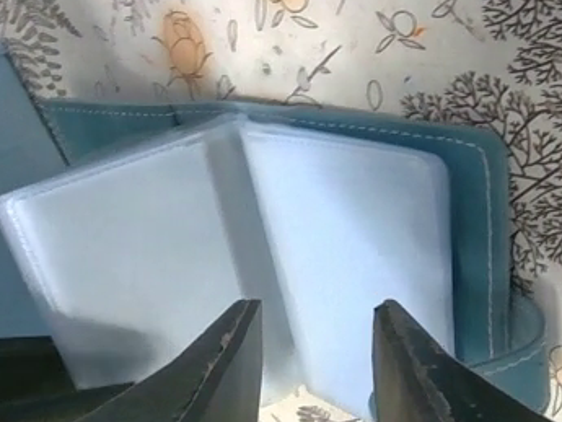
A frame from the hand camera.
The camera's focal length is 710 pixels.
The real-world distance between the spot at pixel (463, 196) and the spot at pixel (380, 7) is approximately 1.8 inches.
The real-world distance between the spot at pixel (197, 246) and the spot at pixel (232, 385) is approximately 3.9 inches.
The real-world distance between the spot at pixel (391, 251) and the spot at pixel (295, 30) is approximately 2.3 inches.
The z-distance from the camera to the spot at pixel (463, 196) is 6.1 inches.
